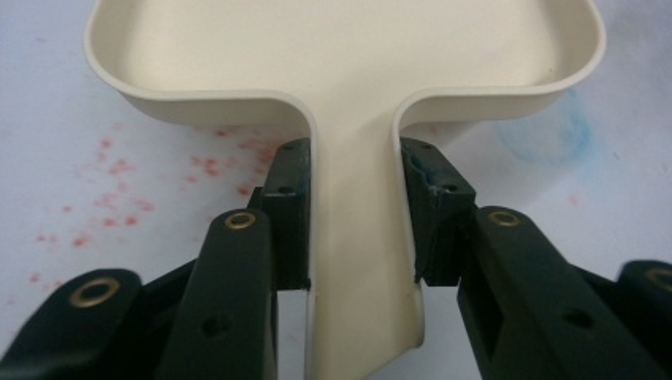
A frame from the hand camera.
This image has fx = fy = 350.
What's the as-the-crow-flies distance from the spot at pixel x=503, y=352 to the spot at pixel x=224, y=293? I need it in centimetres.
about 4.8 centimeters

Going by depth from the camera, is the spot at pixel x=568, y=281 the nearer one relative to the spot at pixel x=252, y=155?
yep

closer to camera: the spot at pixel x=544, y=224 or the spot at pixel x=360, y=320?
the spot at pixel x=360, y=320

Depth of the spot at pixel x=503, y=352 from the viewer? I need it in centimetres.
about 5.9 centimeters

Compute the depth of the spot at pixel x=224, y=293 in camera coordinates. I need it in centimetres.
about 5.3 centimeters

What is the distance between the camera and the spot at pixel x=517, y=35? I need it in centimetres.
about 12.3 centimeters

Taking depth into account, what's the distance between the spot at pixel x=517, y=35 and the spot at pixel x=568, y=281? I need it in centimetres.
about 10.2 centimeters

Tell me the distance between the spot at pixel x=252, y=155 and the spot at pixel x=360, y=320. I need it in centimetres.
about 9.6 centimeters

